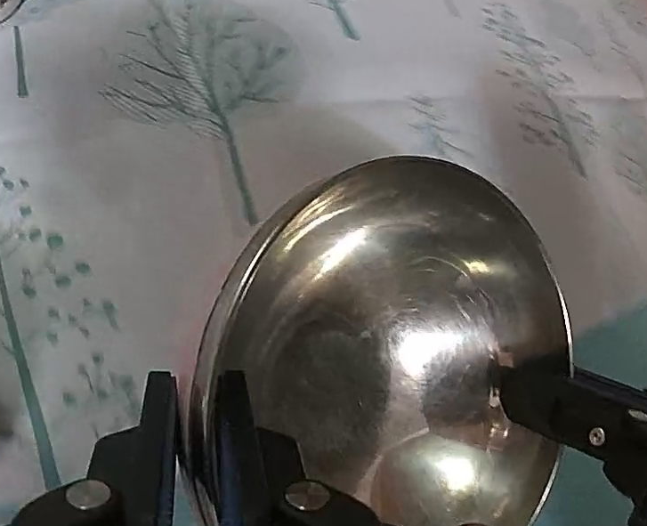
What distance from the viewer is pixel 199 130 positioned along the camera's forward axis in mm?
221

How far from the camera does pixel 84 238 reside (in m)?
0.19

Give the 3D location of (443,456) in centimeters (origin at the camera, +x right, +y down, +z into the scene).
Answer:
(4.0, 5.9, 16.1)

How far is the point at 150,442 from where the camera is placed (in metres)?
0.09

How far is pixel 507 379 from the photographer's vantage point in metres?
0.16

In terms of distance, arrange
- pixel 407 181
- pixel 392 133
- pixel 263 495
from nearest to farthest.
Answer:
pixel 263 495 < pixel 407 181 < pixel 392 133

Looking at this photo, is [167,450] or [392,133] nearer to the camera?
[167,450]

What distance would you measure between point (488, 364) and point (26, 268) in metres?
0.16

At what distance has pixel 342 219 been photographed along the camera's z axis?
5.73 inches

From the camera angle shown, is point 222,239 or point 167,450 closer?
point 167,450

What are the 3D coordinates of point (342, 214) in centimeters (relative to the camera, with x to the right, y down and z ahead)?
(0.5, -1.3, 14.5)

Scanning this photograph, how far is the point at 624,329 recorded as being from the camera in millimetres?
301

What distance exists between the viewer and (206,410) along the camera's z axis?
0.355 feet

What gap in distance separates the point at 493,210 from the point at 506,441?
0.07 metres

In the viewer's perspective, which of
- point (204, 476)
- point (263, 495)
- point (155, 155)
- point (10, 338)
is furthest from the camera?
point (155, 155)

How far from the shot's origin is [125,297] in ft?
0.62

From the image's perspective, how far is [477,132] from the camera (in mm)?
288

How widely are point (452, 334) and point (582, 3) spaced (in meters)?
0.39

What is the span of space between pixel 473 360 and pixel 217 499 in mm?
93

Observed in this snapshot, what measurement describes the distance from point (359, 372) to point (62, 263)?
0.11 meters

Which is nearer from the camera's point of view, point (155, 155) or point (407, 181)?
point (407, 181)

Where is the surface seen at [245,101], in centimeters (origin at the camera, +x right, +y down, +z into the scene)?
(-3.3, -7.1, 23.4)
